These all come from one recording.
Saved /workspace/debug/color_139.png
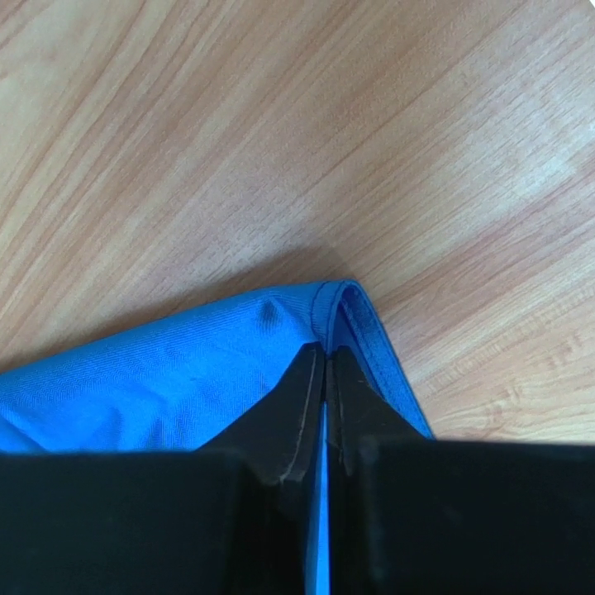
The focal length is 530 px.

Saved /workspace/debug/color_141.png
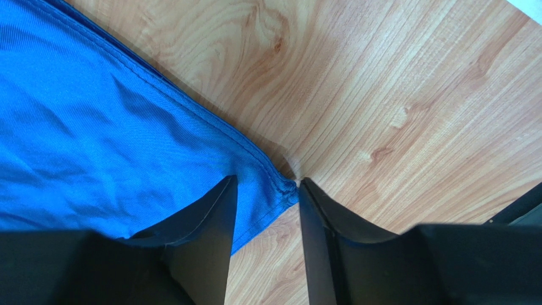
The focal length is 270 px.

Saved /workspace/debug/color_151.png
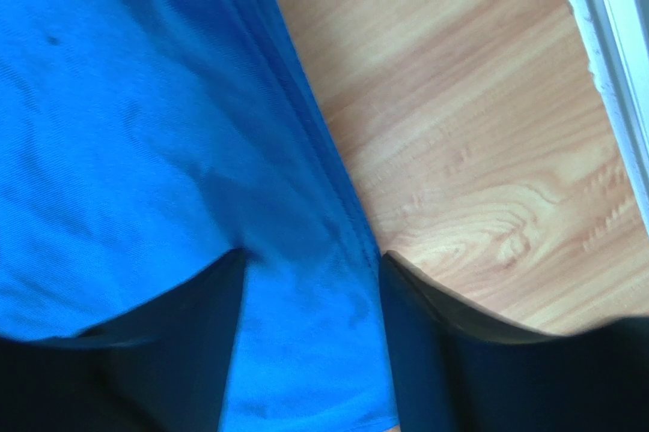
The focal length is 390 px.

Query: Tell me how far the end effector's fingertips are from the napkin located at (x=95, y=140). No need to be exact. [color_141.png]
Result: Roughly 4 inches
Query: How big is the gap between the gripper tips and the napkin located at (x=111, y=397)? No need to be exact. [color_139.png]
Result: Roughly 3 inches
